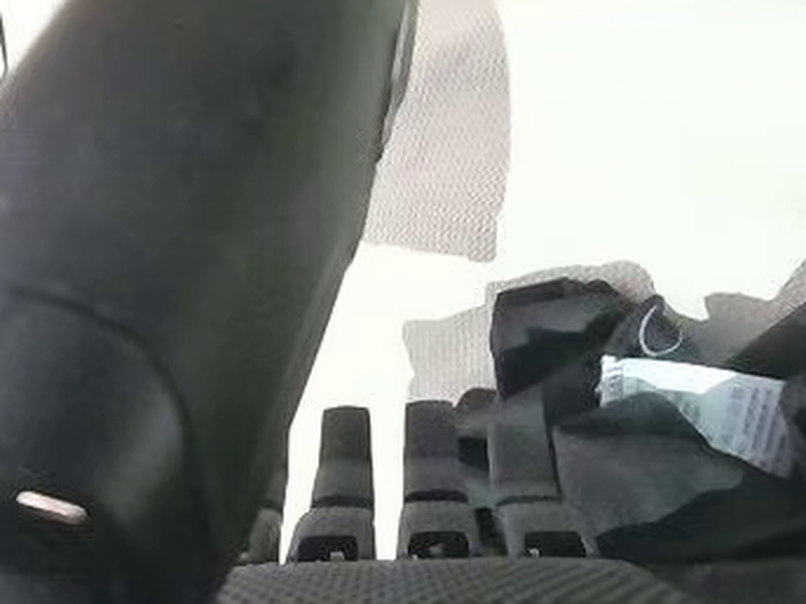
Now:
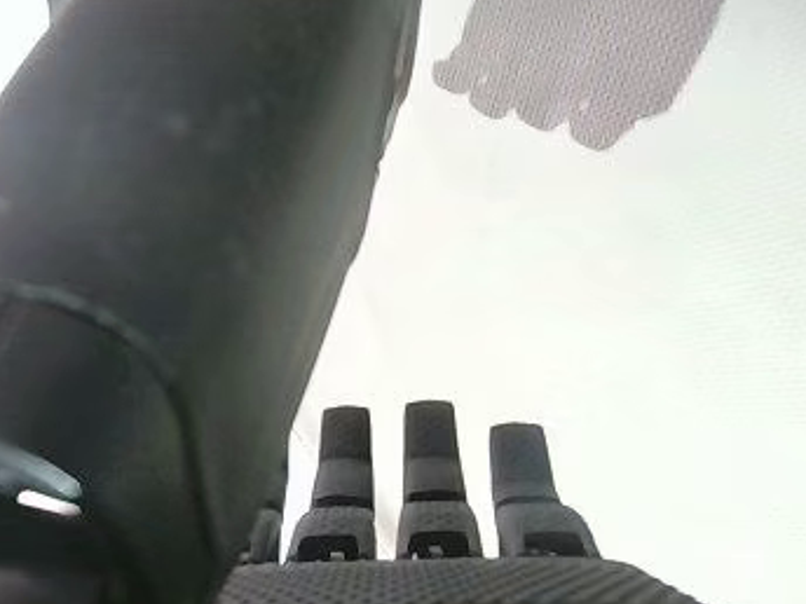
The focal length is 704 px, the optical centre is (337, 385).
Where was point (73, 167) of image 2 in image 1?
on the gripper
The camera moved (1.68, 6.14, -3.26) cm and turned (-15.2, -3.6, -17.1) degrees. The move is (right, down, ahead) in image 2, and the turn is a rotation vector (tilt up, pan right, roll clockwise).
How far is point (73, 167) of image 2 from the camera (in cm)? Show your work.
Match in image 1: it moves with the camera, so can't triangulate
Depth ≈ 5.6 cm
